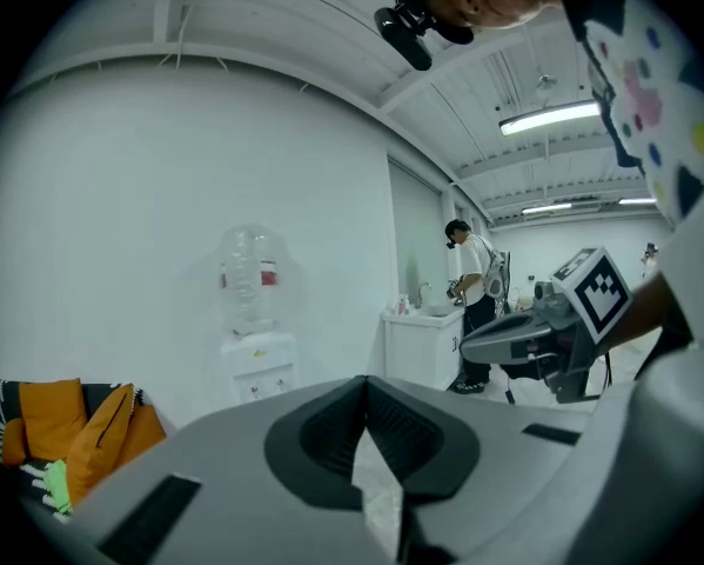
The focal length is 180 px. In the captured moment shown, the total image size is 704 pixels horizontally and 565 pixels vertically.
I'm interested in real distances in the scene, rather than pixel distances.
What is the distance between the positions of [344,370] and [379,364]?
0.34 meters

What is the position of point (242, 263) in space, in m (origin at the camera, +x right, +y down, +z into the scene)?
(-0.431, -0.078, 0.640)

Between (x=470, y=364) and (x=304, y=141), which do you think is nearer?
(x=304, y=141)

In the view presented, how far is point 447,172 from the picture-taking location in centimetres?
242.2

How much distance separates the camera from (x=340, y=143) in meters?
1.28

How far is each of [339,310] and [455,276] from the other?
7.517 feet

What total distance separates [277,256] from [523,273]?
606.5 centimetres

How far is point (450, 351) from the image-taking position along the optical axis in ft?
4.00

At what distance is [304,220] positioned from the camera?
1.08 metres

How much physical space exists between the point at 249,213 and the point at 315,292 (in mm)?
597

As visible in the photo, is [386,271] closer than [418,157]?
Yes

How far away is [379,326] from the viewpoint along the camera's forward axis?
139.8 cm

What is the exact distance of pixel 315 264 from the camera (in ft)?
3.63

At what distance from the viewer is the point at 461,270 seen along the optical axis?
262.4 centimetres

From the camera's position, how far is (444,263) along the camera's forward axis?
8.782 feet

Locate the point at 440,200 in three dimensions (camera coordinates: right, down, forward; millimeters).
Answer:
(1576, -1493, 2827)

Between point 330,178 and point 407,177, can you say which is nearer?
point 330,178
